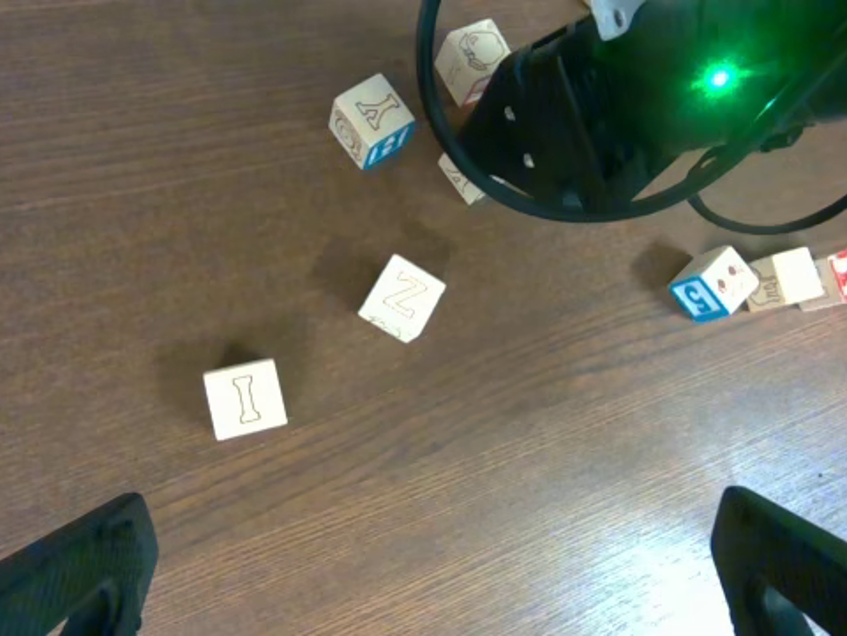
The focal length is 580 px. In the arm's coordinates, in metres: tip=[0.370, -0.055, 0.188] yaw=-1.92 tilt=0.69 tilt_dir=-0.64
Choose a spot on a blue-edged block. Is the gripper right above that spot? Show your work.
Blue-edged block: pixel (696, 297)
Spot straight below the gripper: (339, 465)
Gap right in the picture ~ 0.201 m
Gap up in the picture ~ 0.096 m
Picture right, in the arm's axes = (cos(yaw), sin(yaw)) = (cos(-1.92), sin(-1.92)) = (-0.342, -0.940)
Picture up, in the arm's axes = (-sin(yaw), cos(yaw)) = (0.940, -0.342)
Move = gap right * picture right + gap up * picture up = 0.201 * (-0.342, -0.940) + 0.096 * (0.940, -0.342) = (0.021, -0.222) m
Target = tip + move = (0.370, -0.055) + (0.021, -0.222) = (0.391, -0.277) m
Distance to move = sqrt(0.021**2 + (-0.222)**2) = 0.223 m
Lined up (within 0.02 m)? 0.223 >= 0.02, so no
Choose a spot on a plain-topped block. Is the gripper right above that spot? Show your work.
Plain-topped block: pixel (242, 387)
Spot straight below the gripper: (339, 465)
Gap right in the picture ~ -0.046 m
Gap up in the picture ~ 0.034 m
Picture right, in the arm's axes = (cos(yaw), sin(yaw)) = (cos(-1.92), sin(-1.92)) = (-0.342, -0.940)
Picture up, in the arm's axes = (-sin(yaw), cos(yaw)) = (0.940, -0.342)
Move = gap right * picture right + gap up * picture up = -0.046 * (-0.342, -0.940) + 0.034 * (0.940, -0.342) = (0.048, 0.032) m
Target = tip + move = (0.370, -0.055) + (0.048, 0.032) = (0.418, -0.023) m
Distance to move = sqrt(0.048**2 + 0.032**2) = 0.058 m
Lined up (within 0.02 m)? 0.058 >= 0.02, so no
